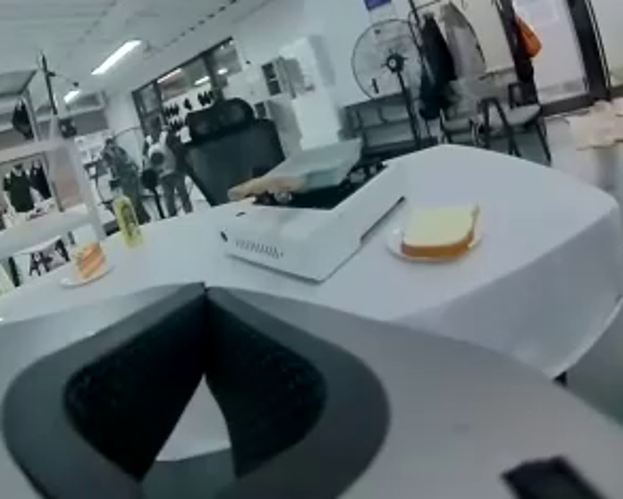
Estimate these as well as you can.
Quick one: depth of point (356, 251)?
It's about 58.5cm away.
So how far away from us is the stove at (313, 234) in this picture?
50.9cm.
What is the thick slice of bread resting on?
A white plate
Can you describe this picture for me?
A gripper with dark jaws faces a white table holding food on plates, a yellow bottle and a white appliance, with chairs, a fan and people in the room behind.
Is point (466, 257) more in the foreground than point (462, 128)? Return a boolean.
true
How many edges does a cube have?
A cube has 12 edges.
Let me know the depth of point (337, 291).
Somewhere near 49.9cm.
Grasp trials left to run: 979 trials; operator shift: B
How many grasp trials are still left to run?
There are 979 trials left to run.
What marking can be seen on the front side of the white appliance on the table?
It has a row of small dark slots, like vents.
